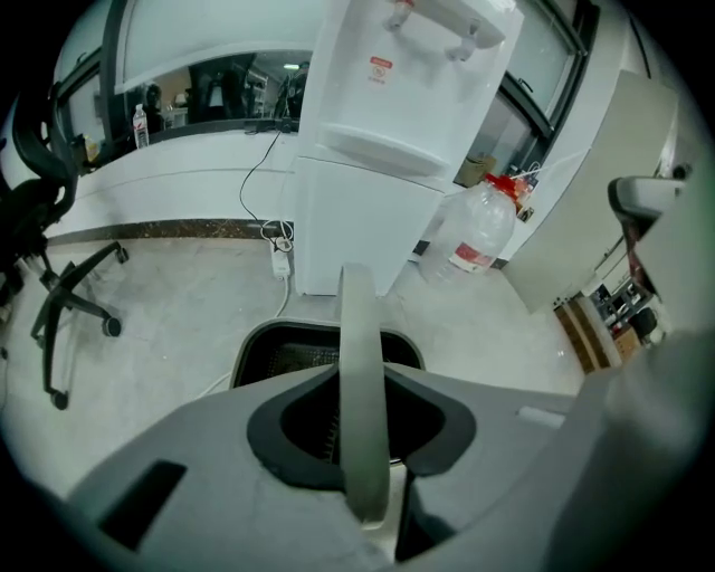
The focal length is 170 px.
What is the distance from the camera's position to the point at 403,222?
35.4 centimetres

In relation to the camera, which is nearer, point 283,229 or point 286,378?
point 286,378

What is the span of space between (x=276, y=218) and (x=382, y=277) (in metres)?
0.464

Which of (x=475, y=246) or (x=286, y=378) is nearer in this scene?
(x=286, y=378)

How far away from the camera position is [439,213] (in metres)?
0.652

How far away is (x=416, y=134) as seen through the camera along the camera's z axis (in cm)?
23.6

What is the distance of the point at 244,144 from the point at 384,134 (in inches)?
18.10

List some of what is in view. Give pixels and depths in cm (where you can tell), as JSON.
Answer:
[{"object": "white water dispenser", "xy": [391, 146]}, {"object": "container", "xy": [279, 359]}, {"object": "large water bottle", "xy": [475, 229]}, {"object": "handle", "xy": [359, 334], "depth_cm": 10.9}]

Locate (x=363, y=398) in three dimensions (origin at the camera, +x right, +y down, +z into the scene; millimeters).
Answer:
(3, 62, 80)

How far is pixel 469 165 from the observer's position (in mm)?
605

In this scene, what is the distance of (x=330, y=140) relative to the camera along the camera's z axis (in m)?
0.208

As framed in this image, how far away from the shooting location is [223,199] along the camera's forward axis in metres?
0.486

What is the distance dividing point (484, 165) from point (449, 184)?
677 mm

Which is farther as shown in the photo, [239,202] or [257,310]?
[239,202]

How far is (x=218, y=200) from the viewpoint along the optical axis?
1.579 ft

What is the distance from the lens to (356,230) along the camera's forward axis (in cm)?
35.4

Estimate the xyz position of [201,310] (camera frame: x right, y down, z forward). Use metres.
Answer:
(-0.478, 0.085, 0.403)

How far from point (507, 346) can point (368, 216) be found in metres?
0.844
